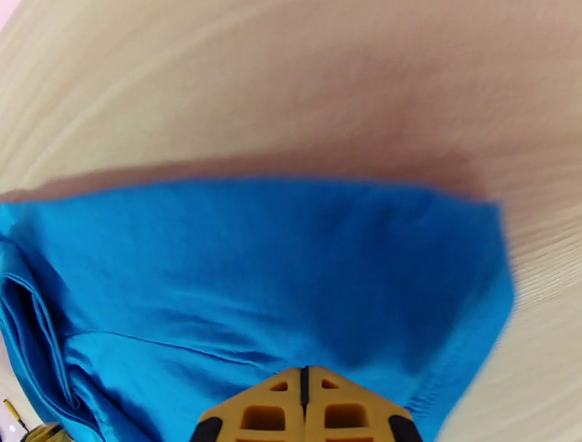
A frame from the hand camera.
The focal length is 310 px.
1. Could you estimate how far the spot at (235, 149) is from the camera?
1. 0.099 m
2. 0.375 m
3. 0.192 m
1
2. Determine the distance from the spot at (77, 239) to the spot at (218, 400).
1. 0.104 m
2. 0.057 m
1
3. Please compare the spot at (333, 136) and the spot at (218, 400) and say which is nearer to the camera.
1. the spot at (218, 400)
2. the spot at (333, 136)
2
